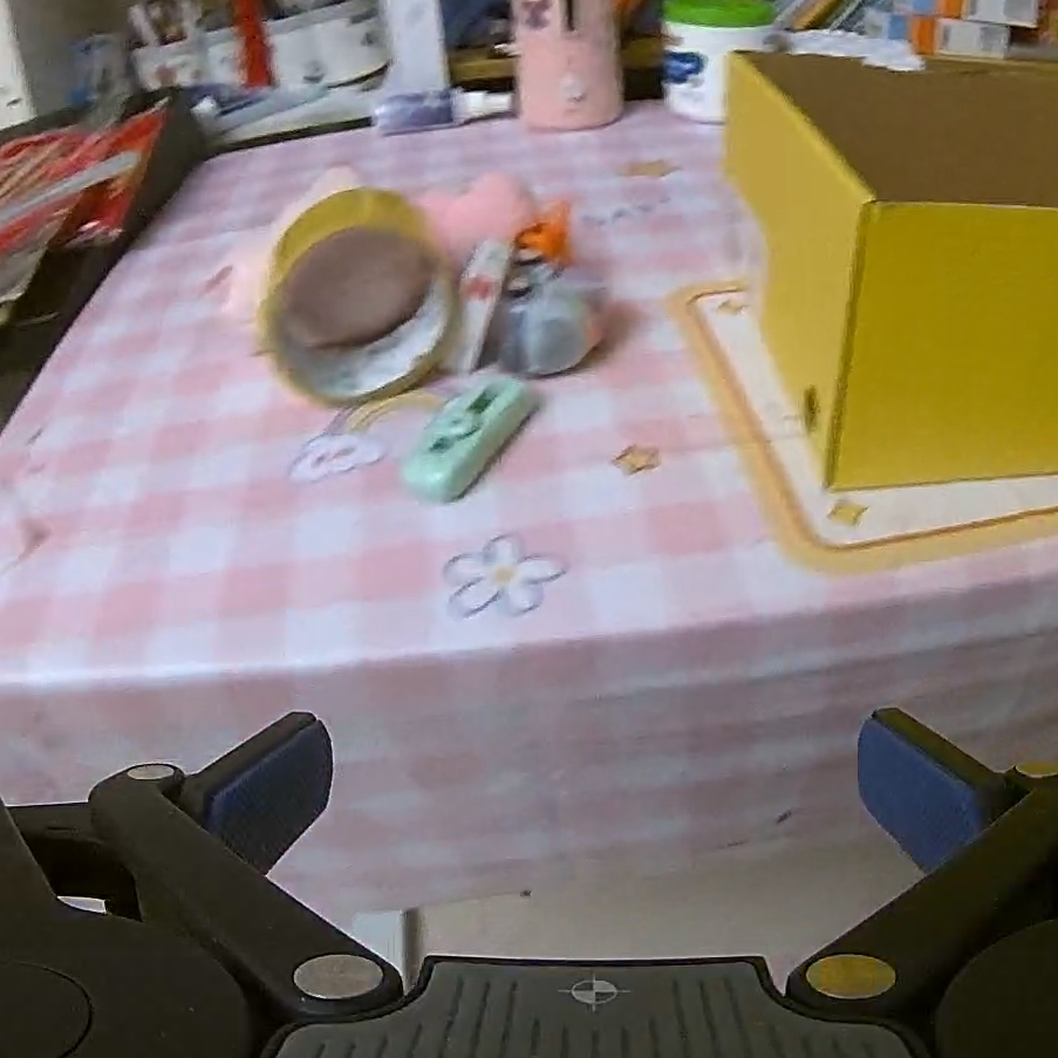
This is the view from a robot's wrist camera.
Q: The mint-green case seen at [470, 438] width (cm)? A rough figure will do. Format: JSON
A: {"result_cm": 3}
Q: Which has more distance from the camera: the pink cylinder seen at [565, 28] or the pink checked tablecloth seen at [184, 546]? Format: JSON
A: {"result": "pink cylinder"}
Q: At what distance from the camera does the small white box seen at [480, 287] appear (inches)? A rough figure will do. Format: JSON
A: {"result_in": 15}
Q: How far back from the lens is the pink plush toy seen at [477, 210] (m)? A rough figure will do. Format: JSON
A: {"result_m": 0.43}
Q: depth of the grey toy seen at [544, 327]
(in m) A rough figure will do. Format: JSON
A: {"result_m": 0.37}
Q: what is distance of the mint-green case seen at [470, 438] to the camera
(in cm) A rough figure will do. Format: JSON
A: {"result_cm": 34}
